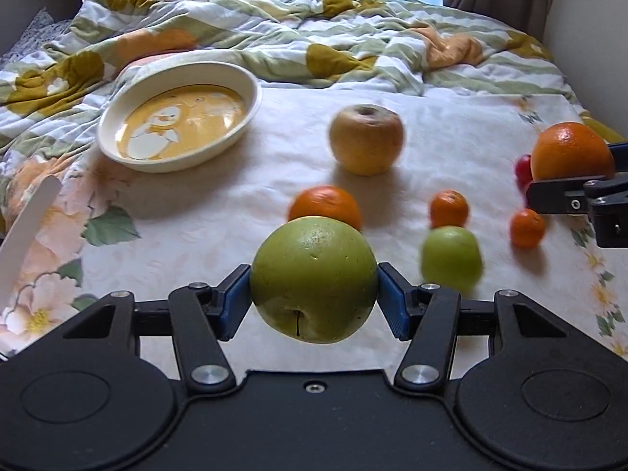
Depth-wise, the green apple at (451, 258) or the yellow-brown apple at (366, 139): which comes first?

green apple

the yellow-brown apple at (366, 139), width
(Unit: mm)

67

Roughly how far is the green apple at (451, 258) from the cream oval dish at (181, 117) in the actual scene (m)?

0.325

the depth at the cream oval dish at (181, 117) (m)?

0.391

